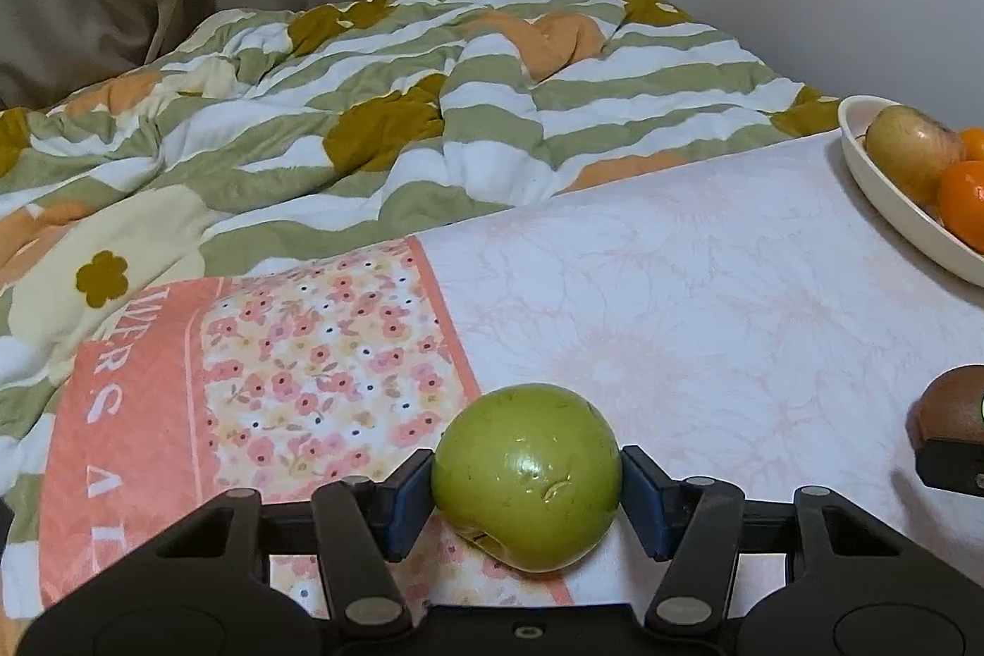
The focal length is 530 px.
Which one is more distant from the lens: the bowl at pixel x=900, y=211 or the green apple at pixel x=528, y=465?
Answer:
The bowl
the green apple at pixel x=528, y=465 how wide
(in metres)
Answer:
0.05 metres
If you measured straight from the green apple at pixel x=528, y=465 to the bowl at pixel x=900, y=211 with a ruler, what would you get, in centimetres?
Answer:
27 centimetres
